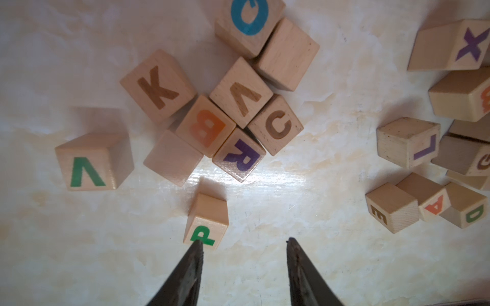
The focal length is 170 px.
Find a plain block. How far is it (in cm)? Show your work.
Pixel: (409, 137)
Endpoints: (405, 168), (409, 117)
Size in pixels = √((409 − 405)² + (168 − 117)²) = 51 px
Real size ≈ 4.4 cm
Distance from the camera = focal length × real size / size in pixels = 170 × 4.4 / 51 = 14.7 cm
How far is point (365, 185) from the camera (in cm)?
18.6
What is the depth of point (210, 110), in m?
0.109
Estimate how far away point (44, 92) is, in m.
0.117
